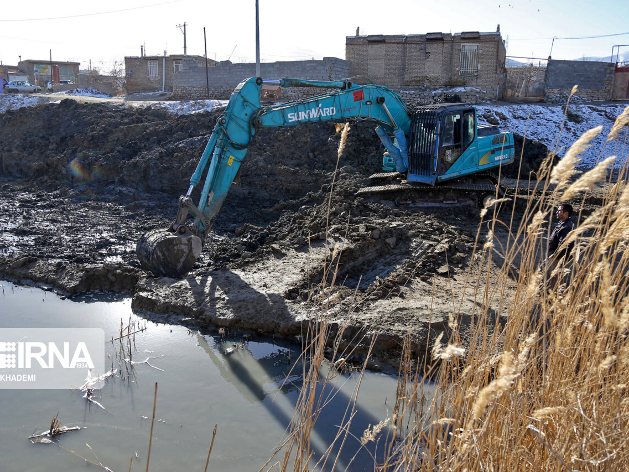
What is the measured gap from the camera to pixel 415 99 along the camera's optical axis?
69.3 feet

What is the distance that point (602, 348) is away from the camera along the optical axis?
2250 mm

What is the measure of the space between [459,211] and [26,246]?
8.70 meters

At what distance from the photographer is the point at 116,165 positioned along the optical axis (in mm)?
14686

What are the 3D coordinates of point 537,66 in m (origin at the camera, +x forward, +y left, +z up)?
(28.43, -13.00, 9.85)

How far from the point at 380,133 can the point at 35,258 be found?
7.33 m

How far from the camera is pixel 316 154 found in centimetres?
1456

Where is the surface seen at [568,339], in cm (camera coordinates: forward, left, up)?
(218, -113, -46)

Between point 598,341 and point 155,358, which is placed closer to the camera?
point 598,341

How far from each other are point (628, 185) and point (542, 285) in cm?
67

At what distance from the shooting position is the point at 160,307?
253 inches

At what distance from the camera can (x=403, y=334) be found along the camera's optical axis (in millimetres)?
5386

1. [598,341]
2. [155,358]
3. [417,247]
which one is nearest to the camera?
[598,341]

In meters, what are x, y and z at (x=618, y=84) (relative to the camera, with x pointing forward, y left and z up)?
(24.42, -15.19, 7.57)

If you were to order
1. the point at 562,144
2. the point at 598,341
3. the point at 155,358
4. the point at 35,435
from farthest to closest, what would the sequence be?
the point at 562,144 → the point at 155,358 → the point at 35,435 → the point at 598,341

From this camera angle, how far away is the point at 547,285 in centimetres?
263

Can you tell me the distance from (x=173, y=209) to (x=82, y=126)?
8106mm

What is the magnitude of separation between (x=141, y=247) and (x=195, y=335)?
6.77 ft

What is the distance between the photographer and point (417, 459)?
233cm

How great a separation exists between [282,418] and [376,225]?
4.67 metres

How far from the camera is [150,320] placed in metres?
6.31

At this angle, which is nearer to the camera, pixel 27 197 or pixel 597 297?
pixel 597 297

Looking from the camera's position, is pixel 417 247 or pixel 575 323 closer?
pixel 575 323
